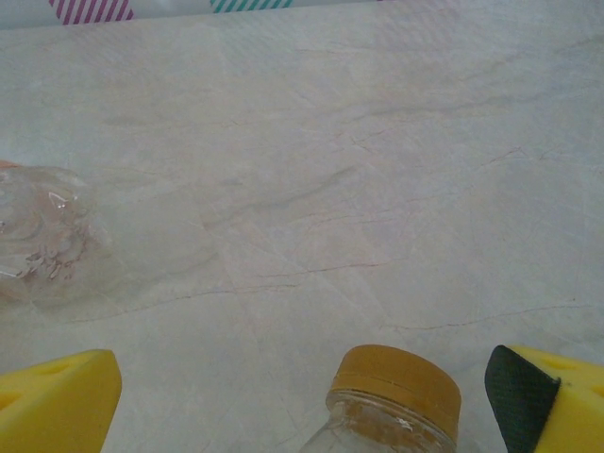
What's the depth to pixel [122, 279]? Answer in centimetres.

19 cm

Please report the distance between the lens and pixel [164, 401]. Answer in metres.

0.15 m

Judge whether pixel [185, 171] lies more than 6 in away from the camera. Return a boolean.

true

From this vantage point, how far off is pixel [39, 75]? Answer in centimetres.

34 cm

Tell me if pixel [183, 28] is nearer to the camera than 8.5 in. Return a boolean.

false

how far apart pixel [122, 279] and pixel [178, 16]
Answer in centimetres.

34 cm

